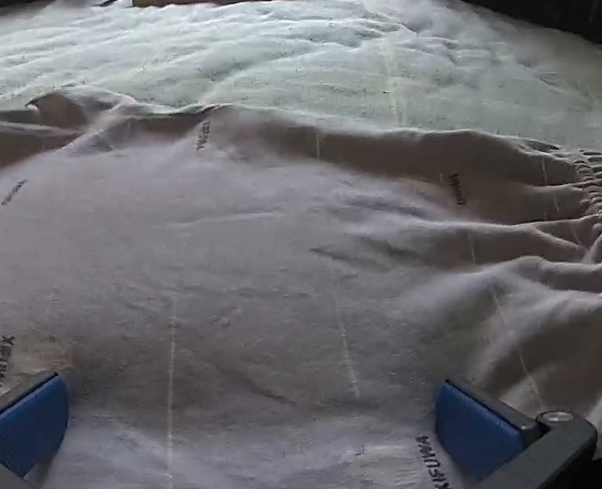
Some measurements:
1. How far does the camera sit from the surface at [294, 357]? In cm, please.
16.2 centimetres
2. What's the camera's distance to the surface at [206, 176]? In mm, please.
226 millimetres
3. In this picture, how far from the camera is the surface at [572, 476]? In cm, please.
7.6 centimetres
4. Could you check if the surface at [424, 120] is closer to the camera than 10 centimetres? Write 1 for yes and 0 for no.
0
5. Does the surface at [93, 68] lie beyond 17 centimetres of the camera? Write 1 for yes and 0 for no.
1
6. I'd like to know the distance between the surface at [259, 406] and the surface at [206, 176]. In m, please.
0.107 metres
